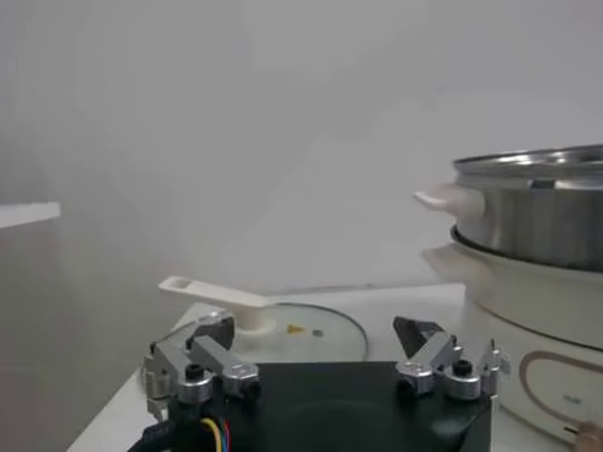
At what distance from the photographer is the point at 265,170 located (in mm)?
724

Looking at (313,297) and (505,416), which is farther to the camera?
(313,297)

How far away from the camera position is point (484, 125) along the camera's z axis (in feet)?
2.243

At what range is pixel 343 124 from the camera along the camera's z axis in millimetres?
701

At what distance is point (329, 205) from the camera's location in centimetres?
72.6

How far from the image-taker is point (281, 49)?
2.257ft

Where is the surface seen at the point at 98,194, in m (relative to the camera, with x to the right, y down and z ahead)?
(-0.385, -0.059, 0.757)

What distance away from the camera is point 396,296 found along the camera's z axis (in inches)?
26.40

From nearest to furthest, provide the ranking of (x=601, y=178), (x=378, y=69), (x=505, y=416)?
(x=601, y=178) → (x=505, y=416) → (x=378, y=69)

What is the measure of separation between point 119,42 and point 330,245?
0.518 meters

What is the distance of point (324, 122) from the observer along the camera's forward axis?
70.2 cm

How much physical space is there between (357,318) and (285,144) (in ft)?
1.057

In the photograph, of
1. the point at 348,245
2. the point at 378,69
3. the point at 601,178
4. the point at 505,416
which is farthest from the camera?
the point at 348,245

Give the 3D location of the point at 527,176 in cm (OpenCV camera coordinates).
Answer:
(16.8, -3.7, 30.5)

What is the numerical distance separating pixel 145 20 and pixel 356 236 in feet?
1.729

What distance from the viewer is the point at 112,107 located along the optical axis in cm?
72.7

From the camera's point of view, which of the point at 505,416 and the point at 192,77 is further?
the point at 192,77

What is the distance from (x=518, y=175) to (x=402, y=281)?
0.447 meters

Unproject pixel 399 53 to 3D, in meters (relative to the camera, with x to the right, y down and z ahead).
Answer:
(0.162, -0.284, 0.675)

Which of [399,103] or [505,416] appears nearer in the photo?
[505,416]

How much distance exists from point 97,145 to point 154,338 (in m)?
0.388

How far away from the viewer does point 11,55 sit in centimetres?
72.5

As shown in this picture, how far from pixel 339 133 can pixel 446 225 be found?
246 mm
